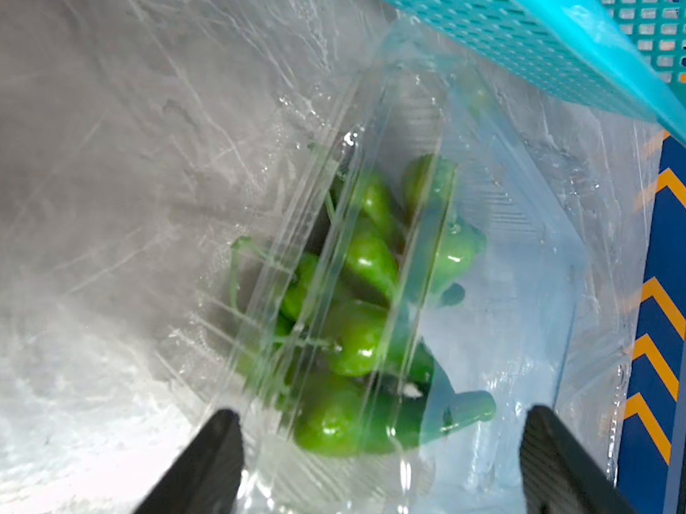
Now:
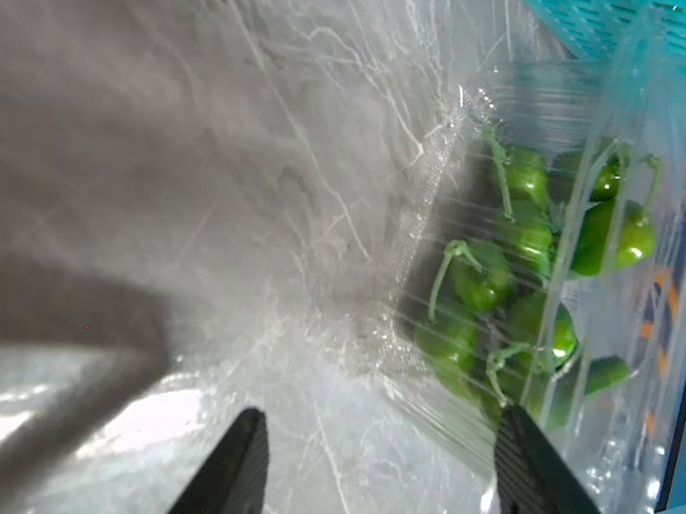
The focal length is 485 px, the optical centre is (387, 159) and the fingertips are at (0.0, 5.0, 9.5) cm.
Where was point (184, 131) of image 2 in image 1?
[73, 57]
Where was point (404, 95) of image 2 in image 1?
[286, 58]
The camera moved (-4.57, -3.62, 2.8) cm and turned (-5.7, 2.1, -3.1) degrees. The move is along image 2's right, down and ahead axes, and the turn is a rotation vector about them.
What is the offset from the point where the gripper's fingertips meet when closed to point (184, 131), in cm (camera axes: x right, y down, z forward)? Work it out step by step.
In image 1: (73, 57)
Lens distortion: small
Corrected for the turn = (73, 57) rotated by (5.7, -2.1, 3.1) degrees = (45, -16)
Parallax in y = -16 - 131 = -147 px
Pixels from centre = -16 - 159 = -175 px
Depth = (focal length * move down - pixels from centre * move ahead) / parallax = (485 * (-3.62) - (-175) * 2.8) / (-147) = (-1755.7 - (-490)) / (-147) = -1265.7 / (-147) = 8.6 cm
Right of the camera = (x - centre x) * depth / focal length = (184 - 387) * 8.6 / 485 = -3.6 cm
Down from the camera = (y - centre y) * depth / focal length = (131 - 159) * 8.6 / 485 = -0.5 cm
Offset = (right, down, depth) - fingertips = (-3.6, -0.5, 8.6) - (0.0, 5.0, 9.5) = (-3.6, -5.5, -0.9) cm
Is that point where the fingertips would close? no
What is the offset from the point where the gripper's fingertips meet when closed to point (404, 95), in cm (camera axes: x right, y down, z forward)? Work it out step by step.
In image 1: (286, 58)
Lens distortion: small
Corrected for the turn = (286, 58) rotated by (5.7, -2.1, 3.1) degrees = (271, -1)
Parallax in x = 271 - 404 = -133 px
Pixels from centre = 271 - 387 = -116 px
Depth = (focal length * move right - pixels from centre * move ahead) / parallax = (485 * (-4.57) - (-116) * 2.8) / (-133) = (-2216.45 - (-324.8)) / (-133) = -1891.65 / (-133) = 14.2 cm
Right of the camera = (x - centre x) * depth / focal length = (404 - 387) * 14.2 / 485 = 0.5 cm
Down from the camera = (y - centre y) * depth / focal length = (95 - 159) * 14.2 / 485 = -1.9 cm
Offset = (right, down, depth) - fingertips = (0.5, -1.9, 14.2) - (0.0, 5.0, 9.5) = (0.5, -6.9, 4.7) cm
Is that point where the fingertips would close? no
